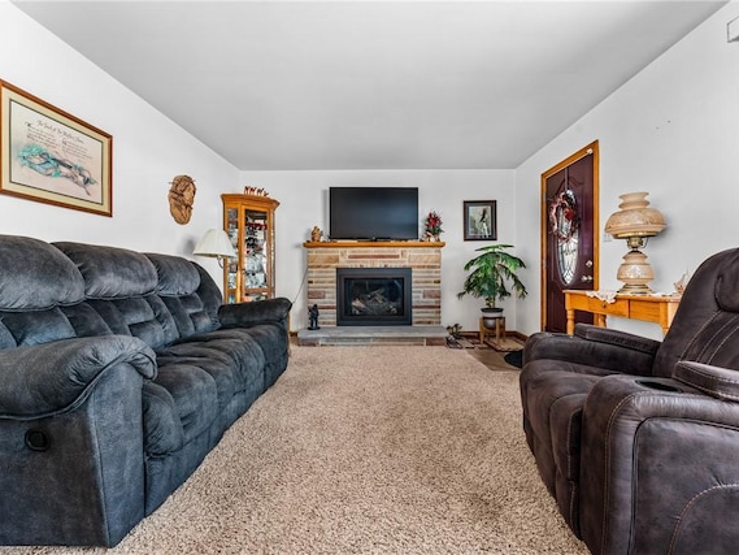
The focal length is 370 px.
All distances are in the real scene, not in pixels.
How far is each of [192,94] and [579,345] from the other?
3.39 metres

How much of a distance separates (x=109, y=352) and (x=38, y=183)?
177 centimetres

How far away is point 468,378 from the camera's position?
10.2 feet

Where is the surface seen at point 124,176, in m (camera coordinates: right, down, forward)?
(-1.98, -0.82, 3.04)

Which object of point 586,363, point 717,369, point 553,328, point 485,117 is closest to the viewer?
point 717,369

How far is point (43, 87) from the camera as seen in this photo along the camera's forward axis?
7.61ft

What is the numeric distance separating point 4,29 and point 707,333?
3779 millimetres

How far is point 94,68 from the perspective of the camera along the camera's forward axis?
2695mm

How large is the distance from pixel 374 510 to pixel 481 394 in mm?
1535

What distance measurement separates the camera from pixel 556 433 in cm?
122

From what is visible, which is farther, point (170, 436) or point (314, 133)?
point (314, 133)

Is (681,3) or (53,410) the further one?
(681,3)

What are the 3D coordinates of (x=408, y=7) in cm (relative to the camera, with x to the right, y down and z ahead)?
(22, -150, 203)

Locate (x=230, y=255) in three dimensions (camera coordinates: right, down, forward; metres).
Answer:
(-1.42, -0.23, 3.82)

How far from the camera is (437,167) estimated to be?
5168 mm

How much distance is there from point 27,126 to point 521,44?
3.05 m

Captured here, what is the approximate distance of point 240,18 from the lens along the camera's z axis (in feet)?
7.07

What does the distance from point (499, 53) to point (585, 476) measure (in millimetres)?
2524

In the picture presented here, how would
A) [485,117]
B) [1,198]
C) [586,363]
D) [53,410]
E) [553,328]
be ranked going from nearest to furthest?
[53,410] → [586,363] → [1,198] → [485,117] → [553,328]

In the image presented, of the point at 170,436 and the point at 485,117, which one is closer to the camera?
the point at 170,436

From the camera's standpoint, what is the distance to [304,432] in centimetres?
211

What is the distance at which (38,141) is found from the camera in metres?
2.28

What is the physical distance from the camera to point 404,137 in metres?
4.02
